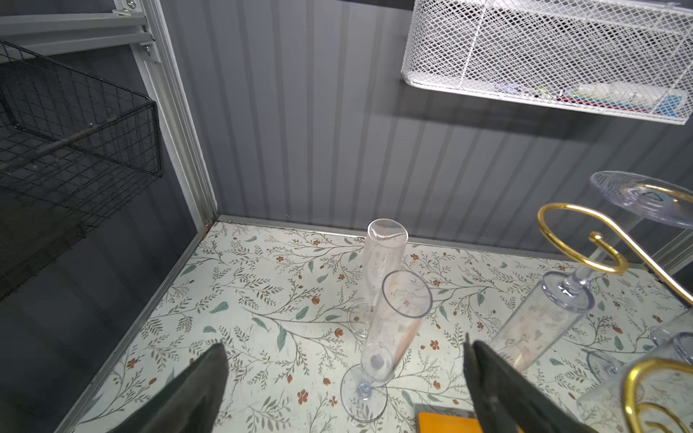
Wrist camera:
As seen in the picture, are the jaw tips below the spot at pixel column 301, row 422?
no
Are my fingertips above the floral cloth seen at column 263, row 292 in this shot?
no
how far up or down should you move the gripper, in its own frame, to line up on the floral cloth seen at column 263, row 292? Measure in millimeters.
down 249
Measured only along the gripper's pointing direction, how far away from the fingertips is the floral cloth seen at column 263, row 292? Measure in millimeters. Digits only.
304
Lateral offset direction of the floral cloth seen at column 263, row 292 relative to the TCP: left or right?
left
